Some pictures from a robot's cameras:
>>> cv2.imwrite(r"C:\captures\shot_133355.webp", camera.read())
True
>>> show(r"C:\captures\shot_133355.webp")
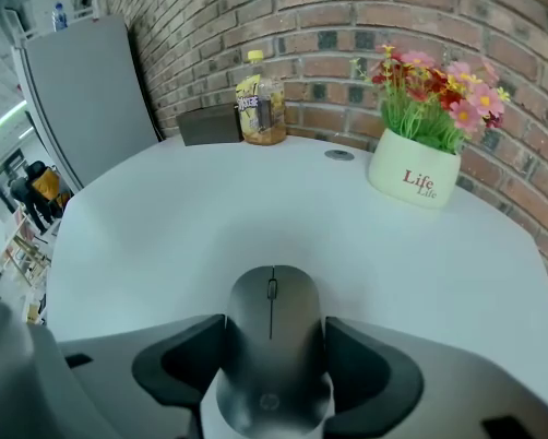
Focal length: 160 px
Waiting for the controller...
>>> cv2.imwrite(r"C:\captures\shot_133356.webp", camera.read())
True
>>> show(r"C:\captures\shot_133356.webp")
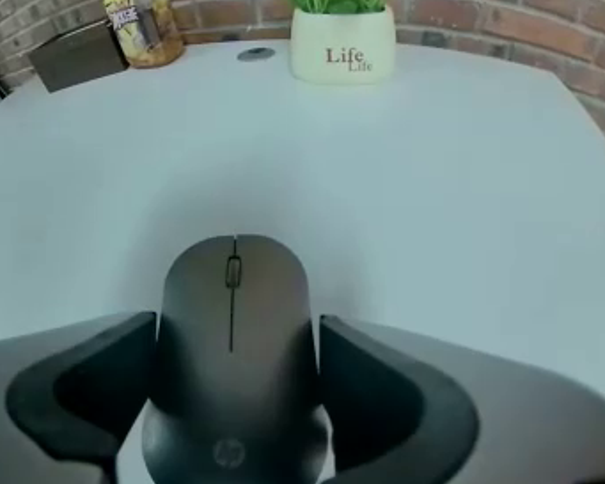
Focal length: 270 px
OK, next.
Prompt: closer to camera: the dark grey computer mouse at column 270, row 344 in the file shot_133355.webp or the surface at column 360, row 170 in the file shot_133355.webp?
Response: The dark grey computer mouse at column 270, row 344 in the file shot_133355.webp is closest.

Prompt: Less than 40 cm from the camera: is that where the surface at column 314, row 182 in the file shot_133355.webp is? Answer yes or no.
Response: yes

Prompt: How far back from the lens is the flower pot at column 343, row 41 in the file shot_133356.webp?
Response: I'd estimate 23.1 cm.

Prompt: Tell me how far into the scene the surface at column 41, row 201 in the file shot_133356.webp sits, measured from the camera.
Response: Roughly 18.8 cm from the viewpoint.

